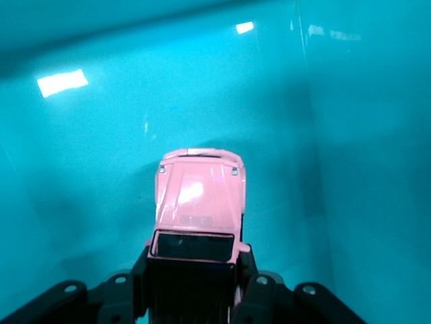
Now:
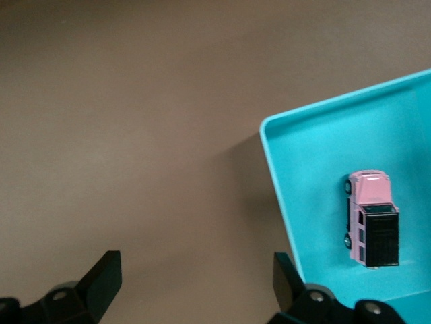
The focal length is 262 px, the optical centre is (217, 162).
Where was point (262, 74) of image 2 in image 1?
out of view
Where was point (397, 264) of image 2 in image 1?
out of view
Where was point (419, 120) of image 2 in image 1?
[305, 65]
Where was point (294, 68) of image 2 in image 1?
out of view
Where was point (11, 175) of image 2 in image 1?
out of view
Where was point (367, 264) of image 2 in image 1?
out of view
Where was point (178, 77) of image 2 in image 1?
out of view
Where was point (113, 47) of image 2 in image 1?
out of view
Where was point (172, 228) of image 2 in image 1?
out of view
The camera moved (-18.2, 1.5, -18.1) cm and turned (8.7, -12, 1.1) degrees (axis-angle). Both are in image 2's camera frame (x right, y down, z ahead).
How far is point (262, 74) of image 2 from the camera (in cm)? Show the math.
In image 1: out of view, so can't triangulate
Depth by eye ~ 37.2 cm
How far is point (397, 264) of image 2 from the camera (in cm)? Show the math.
In image 1: out of view, so can't triangulate
Depth by eye ~ 33.4 cm
